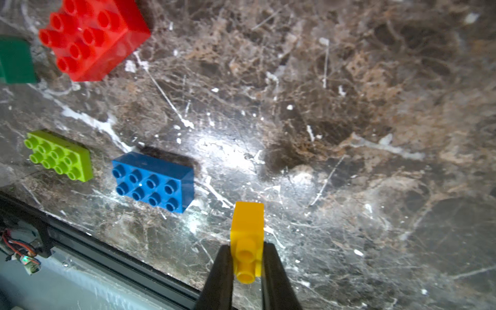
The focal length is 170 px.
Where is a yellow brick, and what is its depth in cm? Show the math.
Position in the image: (247, 222)
Edges: (230, 242), (263, 243)
Apparent span = sqrt((263 - 230)^2 + (243 - 242)^2) = 33 px
Actual span: about 1.5 cm
Distance = focal length * actual span / apparent span = 170 * 1.5 / 33 = 7.7 cm
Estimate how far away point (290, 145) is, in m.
0.120
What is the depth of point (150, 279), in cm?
23.3
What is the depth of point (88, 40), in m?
0.105
